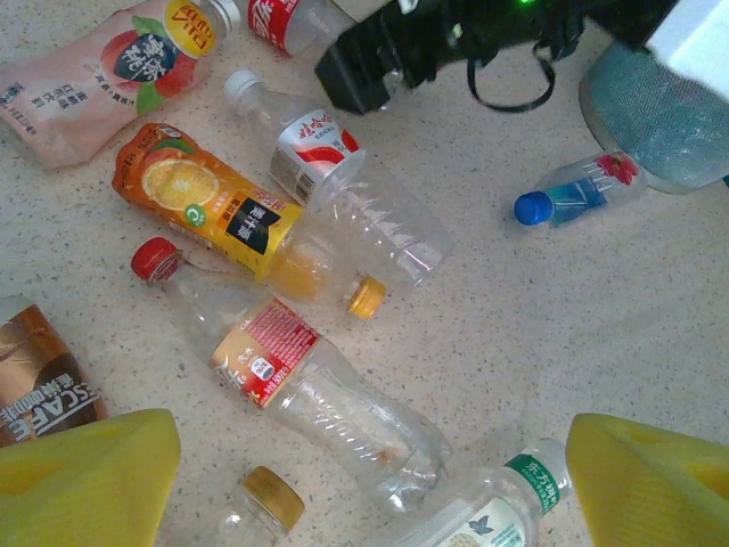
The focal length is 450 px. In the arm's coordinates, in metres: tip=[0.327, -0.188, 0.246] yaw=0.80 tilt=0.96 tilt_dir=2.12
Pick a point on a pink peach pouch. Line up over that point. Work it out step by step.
Pink peach pouch: at (103, 68)
Going straight down, the gripper lands at: (259, 464)
Gap right in the image ≈ -0.141 m
Gap up in the image ≈ 0.255 m
Image right, in the arm's axes = (cos(yaw), sin(yaw)) = (cos(0.80), sin(0.80)) = (0.697, 0.717)
Image up, in the arm's axes = (-sin(yaw), cos(yaw)) = (-0.717, 0.697)
Move = gap right * image right + gap up * image up = -0.141 * (0.697, 0.717) + 0.255 * (-0.717, 0.697) = (-0.281, 0.077) m
New position = tip + move = (0.327, -0.188) + (-0.281, 0.077) = (0.046, -0.111) m
Distance to move = sqrt((-0.281)^2 + 0.077^2) = 0.291 m
Lined up to begin with (within 0.02 m)? 0.291 >= 0.02, so no
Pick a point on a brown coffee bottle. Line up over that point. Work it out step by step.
Brown coffee bottle: at (40, 382)
Going straight down, the gripper lands at: (259, 464)
Gap right in the image ≈ -0.120 m
Gap up in the image ≈ 0.036 m
Image right, in the arm's axes = (cos(yaw), sin(yaw)) = (cos(0.80), sin(0.80)) = (0.697, 0.717)
Image up, in the arm's axes = (-sin(yaw), cos(yaw)) = (-0.717, 0.697)
Move = gap right * image right + gap up * image up = -0.120 * (0.697, 0.717) + 0.036 * (-0.717, 0.697) = (-0.109, -0.061) m
New position = tip + move = (0.327, -0.188) + (-0.109, -0.061) = (0.218, -0.249) m
Distance to move = sqrt((-0.109)^2 + (-0.061)^2) = 0.125 m
Lined up to begin with (within 0.02 m)? 0.125 >= 0.02, so no
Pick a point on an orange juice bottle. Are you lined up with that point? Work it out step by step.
Orange juice bottle: at (228, 217)
Going straight down, the gripper lands at: (259, 464)
Gap right in the image ≈ -0.040 m
Gap up in the image ≈ 0.151 m
Image right, in the arm's axes = (cos(yaw), sin(yaw)) = (cos(0.80), sin(0.80)) = (0.697, 0.717)
Image up, in the arm's axes = (-sin(yaw), cos(yaw)) = (-0.717, 0.697)
Move = gap right * image right + gap up * image up = -0.040 * (0.697, 0.717) + 0.151 * (-0.717, 0.697) = (-0.136, 0.077) m
New position = tip + move = (0.327, -0.188) + (-0.136, 0.077) = (0.191, -0.111) m
Distance to move = sqrt((-0.136)^2 + 0.077^2) = 0.156 m
Lined up (within 0.02 m)? 0.156 >= 0.02, so no
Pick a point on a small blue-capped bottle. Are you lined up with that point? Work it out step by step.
Small blue-capped bottle: at (570, 196)
Going straight down, the gripper lands at: (259, 464)
Gap right in the image ≈ 0.263 m
Gap up in the image ≈ 0.239 m
Image right, in the arm's axes = (cos(yaw), sin(yaw)) = (cos(0.80), sin(0.80)) = (0.697, 0.717)
Image up, in the arm's axes = (-sin(yaw), cos(yaw)) = (-0.717, 0.697)
Move = gap right * image right + gap up * image up = 0.263 * (0.697, 0.717) + 0.239 * (-0.717, 0.697) = (0.012, 0.355) m
New position = tip + move = (0.327, -0.188) + (0.012, 0.355) = (0.339, 0.167) m
Distance to move = sqrt(0.012^2 + 0.355^2) = 0.355 m
Lined up (within 0.02 m)? 0.355 >= 0.02, so no
